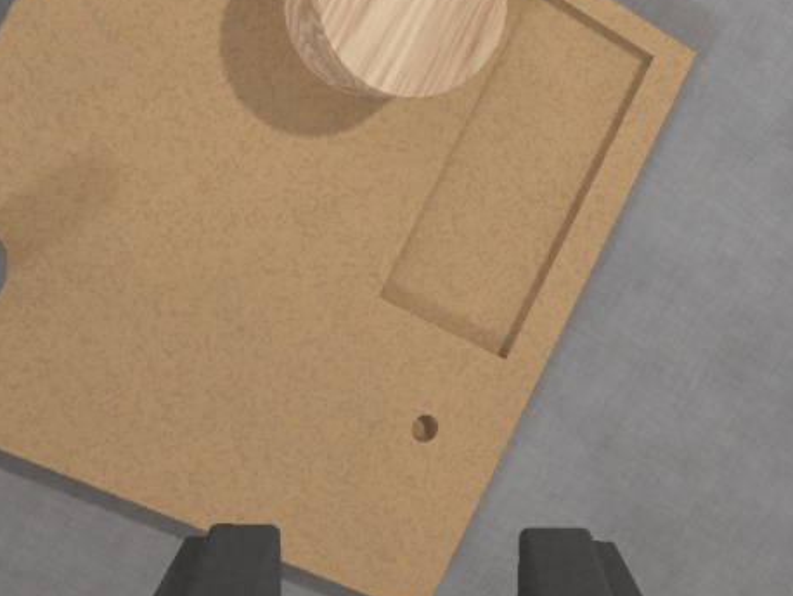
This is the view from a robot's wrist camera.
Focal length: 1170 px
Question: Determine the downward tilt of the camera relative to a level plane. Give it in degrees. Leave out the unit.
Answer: 69

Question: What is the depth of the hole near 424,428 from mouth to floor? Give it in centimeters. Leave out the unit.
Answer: 0.6

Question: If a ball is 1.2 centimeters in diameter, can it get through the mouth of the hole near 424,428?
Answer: No.

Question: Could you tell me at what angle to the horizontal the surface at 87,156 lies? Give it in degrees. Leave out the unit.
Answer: 0

